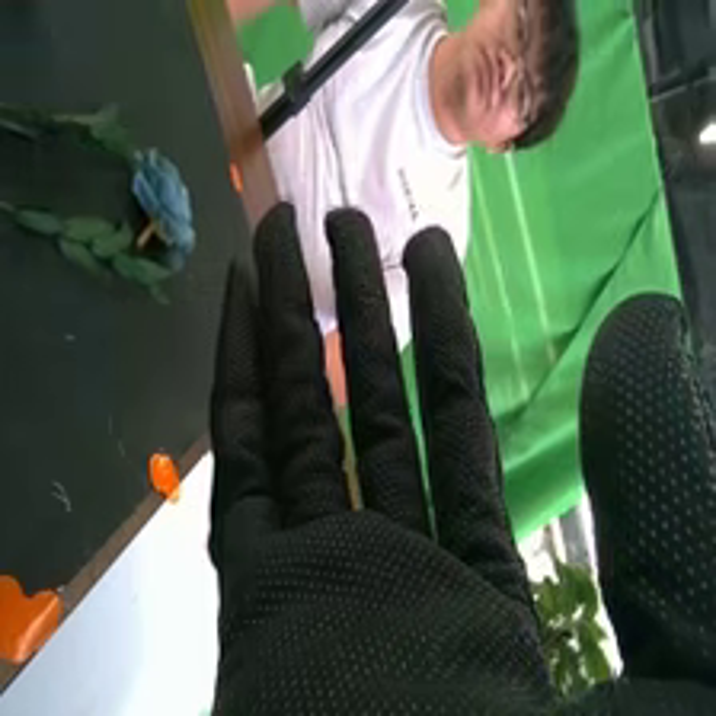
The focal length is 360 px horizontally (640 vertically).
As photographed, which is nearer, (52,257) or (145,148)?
(52,257)

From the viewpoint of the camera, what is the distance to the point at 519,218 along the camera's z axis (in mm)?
1506

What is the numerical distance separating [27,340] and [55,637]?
0.238ft

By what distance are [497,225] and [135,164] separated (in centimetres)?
148.7

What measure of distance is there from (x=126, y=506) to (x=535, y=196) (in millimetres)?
1612

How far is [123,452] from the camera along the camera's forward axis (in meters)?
0.190

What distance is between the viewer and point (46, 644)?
137mm

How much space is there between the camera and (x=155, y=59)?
30.2cm

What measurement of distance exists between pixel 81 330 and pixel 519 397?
158.0 centimetres

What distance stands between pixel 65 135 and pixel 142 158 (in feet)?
0.175

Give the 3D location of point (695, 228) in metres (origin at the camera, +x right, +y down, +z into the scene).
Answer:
(2.341, -0.501, 2.513)

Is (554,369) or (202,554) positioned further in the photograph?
(554,369)

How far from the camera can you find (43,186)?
17.8 centimetres

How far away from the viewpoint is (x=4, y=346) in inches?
5.80

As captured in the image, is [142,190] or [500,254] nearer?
[142,190]

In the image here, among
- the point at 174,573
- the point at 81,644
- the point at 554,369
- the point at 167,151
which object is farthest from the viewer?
the point at 554,369

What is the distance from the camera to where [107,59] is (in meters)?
0.243

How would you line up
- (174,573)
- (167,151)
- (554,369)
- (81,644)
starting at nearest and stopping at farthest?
(81,644) < (174,573) < (167,151) < (554,369)

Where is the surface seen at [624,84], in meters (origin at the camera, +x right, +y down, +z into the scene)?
(1.051, -0.608, 1.427)

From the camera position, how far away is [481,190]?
5.006 feet

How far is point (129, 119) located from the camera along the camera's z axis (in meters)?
0.252

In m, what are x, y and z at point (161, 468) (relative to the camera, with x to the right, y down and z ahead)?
(-0.118, 0.038, 0.212)

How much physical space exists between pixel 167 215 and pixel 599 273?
164.9cm
